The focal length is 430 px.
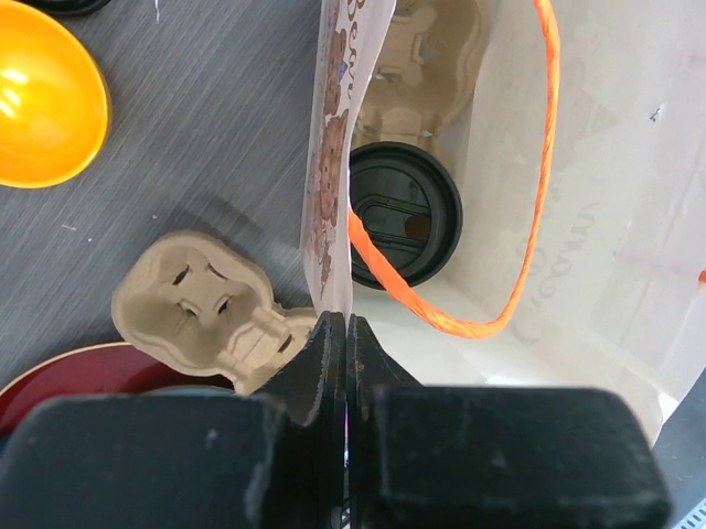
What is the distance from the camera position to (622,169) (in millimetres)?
173

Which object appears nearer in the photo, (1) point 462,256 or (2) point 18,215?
(1) point 462,256

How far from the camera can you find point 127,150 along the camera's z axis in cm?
34.0

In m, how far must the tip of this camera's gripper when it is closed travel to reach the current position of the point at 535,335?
0.103

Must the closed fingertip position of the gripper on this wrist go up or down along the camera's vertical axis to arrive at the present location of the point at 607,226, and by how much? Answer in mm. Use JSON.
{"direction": "up", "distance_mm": 35}

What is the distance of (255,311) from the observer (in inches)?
13.62

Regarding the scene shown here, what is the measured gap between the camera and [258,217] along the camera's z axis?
373 millimetres

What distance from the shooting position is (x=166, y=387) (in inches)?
15.02

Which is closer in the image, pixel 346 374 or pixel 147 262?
pixel 346 374

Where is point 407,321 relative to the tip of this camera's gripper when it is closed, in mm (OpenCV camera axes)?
(30, 9, 71)

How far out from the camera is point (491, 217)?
26.0 centimetres

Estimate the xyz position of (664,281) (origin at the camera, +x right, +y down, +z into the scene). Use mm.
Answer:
(115, 5, 159)

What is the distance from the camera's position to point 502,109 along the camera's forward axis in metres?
0.252

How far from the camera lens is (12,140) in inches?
11.56

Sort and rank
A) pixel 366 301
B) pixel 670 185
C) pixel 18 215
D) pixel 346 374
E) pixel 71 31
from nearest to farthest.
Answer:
1. pixel 346 374
2. pixel 670 185
3. pixel 366 301
4. pixel 71 31
5. pixel 18 215

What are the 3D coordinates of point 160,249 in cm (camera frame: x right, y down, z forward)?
(-14.0, -1.2, 31.2)

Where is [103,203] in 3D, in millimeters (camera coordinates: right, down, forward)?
(-204, -52, 349)

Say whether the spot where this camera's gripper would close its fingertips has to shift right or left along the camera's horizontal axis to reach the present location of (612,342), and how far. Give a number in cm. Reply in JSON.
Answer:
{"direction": "right", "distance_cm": 10.8}

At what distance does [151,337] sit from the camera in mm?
333

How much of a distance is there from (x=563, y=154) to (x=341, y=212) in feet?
0.428

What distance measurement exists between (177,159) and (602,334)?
32.1cm

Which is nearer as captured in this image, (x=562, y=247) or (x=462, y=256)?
(x=562, y=247)

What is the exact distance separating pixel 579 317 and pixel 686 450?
522mm

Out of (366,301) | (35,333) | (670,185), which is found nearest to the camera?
(670,185)

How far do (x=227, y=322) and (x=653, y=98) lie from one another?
31.5 cm

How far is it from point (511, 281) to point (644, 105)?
101 mm

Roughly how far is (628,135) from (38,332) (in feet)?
1.457
